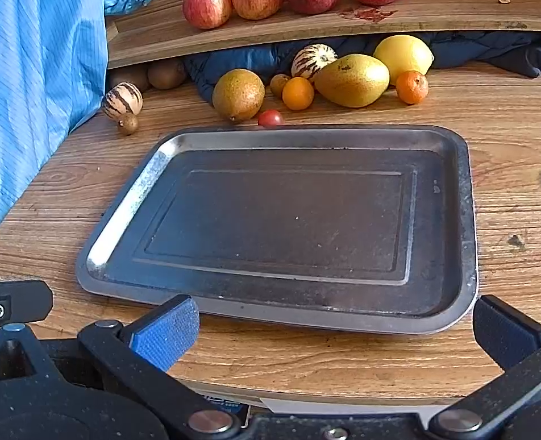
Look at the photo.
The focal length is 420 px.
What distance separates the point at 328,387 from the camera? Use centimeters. The depth is 22.7 cm.
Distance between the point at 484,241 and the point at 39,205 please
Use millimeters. Estimated: 444 mm.
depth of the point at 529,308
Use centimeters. Somewhere near 22.1 cm.
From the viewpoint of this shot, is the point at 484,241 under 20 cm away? no
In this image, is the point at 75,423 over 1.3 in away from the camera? yes
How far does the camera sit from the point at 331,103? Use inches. About 17.0 in from the camera.
